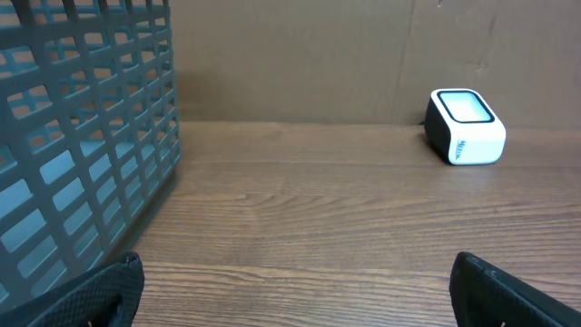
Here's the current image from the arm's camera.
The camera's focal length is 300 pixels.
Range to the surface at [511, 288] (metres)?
About 0.069 m from the camera.

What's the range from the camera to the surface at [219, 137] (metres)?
The camera is 0.562 m from the surface at [219, 137].

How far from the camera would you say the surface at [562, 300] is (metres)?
Maybe 0.268 m.

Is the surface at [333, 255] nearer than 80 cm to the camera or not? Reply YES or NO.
YES

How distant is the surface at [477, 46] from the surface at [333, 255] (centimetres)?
Estimated: 48.0 cm.

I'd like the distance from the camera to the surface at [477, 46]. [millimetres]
It's 531 mm away.

